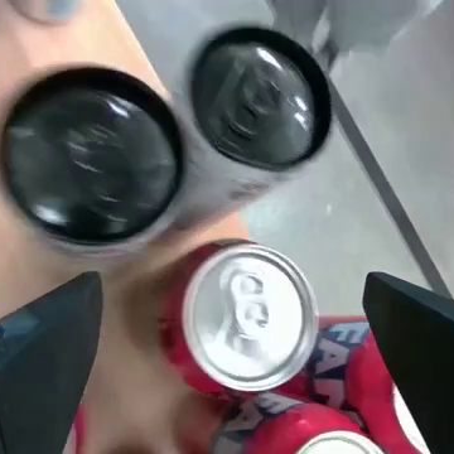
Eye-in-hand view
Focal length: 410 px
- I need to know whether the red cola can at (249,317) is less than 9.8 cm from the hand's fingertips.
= yep
